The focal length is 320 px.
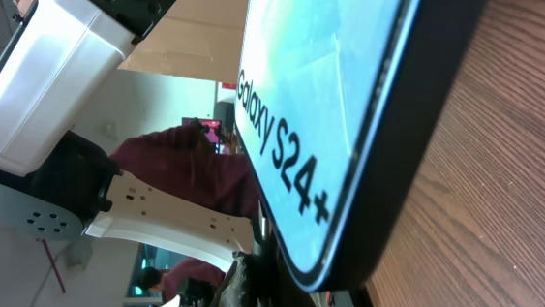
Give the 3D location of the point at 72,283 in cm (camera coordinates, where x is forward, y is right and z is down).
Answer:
(284.6, -184.2, 119.3)

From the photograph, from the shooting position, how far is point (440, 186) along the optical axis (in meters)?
0.296

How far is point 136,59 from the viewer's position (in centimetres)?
81.4

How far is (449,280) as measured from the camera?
0.275 m

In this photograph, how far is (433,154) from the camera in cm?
31.0

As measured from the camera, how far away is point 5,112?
23.0cm

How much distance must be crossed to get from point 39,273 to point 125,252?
0.796m

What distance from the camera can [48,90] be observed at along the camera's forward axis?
0.728ft

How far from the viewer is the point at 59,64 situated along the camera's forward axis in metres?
0.209

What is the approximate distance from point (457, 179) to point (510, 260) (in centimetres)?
7.7

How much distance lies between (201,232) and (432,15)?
363mm

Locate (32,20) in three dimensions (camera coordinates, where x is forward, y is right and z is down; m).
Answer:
(0.193, -0.148, -0.082)

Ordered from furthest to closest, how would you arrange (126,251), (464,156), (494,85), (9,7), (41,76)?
(126,251), (9,7), (464,156), (494,85), (41,76)

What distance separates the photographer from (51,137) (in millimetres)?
249

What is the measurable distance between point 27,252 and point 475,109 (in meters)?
3.394

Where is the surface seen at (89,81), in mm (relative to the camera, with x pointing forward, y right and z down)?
(220, -128, -50)

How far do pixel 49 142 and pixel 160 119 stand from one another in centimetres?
343.4

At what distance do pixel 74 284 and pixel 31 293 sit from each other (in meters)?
0.359

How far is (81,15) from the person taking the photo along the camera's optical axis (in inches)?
7.35

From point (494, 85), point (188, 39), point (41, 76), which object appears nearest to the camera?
point (41, 76)

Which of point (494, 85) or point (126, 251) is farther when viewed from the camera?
point (126, 251)

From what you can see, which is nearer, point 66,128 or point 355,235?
point 355,235

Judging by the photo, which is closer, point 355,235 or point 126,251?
point 355,235
